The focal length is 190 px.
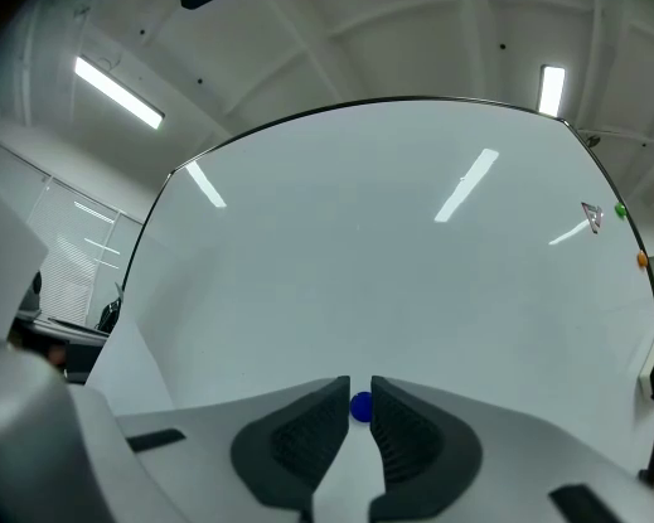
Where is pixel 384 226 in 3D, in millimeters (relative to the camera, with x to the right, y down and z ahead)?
(68, -43, 220)

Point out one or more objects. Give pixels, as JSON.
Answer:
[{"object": "magnet", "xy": [362, 407]}]

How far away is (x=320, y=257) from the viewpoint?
0.230 meters

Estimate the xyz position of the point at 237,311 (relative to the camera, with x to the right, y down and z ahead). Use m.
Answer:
(-0.119, 0.064, 0.240)

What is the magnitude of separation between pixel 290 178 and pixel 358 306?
0.248m

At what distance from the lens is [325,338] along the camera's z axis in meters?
0.187

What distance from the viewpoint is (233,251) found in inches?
11.41

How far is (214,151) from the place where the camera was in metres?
0.521

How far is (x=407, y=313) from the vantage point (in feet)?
0.557

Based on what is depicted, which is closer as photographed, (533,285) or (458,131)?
(533,285)

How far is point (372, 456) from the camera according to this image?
0.120 meters

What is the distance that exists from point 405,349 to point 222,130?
3446 millimetres

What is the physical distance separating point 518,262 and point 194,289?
0.455 m

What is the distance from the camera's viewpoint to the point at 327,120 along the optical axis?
384 mm

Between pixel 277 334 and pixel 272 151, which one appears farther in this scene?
pixel 272 151

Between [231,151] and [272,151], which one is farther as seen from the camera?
[231,151]

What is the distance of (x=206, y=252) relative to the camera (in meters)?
0.317

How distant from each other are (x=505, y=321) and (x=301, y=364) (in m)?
0.215
